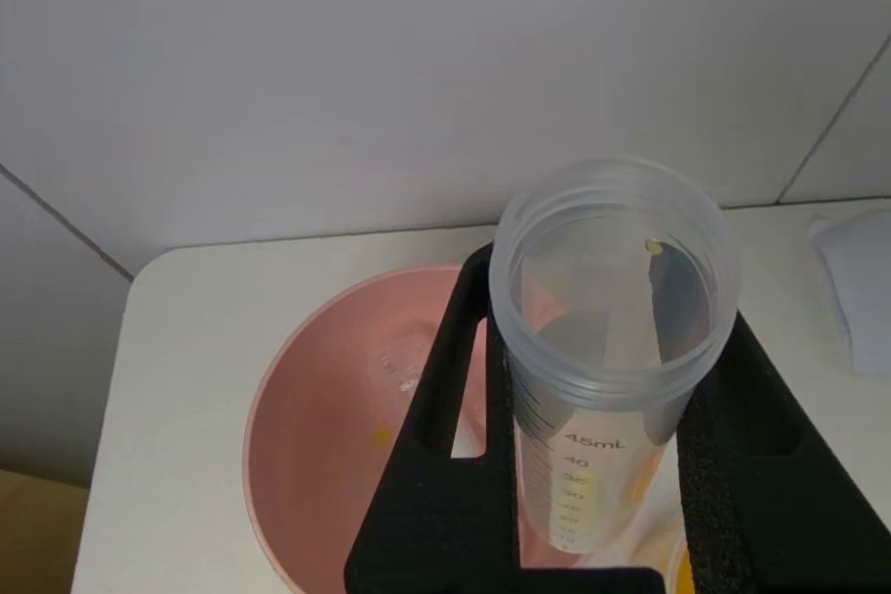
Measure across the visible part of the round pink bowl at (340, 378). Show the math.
Actual size ~ 12.2 cm
Edges: (280, 576), (374, 277)
Size in the image = sqrt((374 - 280)**2 + (576 - 277)**2) = 313 px
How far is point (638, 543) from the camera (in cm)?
29.6
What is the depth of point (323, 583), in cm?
23.3
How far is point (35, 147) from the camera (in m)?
0.270
